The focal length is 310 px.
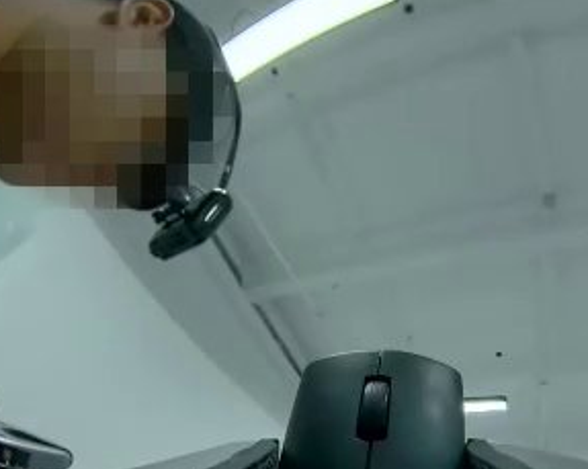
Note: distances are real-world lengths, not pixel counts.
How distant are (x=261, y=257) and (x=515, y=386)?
317.5 cm

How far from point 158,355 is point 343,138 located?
2228 millimetres

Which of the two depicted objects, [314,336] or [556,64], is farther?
[314,336]

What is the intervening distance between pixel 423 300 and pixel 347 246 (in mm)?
880

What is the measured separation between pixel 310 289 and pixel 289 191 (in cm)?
95.5

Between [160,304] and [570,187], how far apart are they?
3.322 meters

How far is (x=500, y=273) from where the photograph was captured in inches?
86.14

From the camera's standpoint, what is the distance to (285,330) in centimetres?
373.2

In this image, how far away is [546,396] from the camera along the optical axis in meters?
2.412

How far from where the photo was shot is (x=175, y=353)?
250.5 centimetres

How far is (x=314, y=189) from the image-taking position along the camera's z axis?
2.653m

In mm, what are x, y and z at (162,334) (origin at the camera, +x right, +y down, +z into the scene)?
(-1113, 792, 2487)

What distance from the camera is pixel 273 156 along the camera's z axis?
2680 millimetres

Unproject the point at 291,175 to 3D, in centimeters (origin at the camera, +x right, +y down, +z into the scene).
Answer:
(-2.4, -50.5, 268.9)

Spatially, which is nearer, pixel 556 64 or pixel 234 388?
pixel 556 64

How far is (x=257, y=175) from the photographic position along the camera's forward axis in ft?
9.312

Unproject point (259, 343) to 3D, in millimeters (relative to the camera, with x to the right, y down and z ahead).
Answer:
(-421, 1200, 3385)

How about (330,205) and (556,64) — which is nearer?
(556,64)

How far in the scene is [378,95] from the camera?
2076 mm

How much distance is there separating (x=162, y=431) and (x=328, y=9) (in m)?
2.872

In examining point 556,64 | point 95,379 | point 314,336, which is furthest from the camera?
point 314,336

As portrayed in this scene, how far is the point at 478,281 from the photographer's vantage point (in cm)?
232.2

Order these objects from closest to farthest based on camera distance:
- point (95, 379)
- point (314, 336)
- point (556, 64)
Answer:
point (556, 64) < point (95, 379) < point (314, 336)
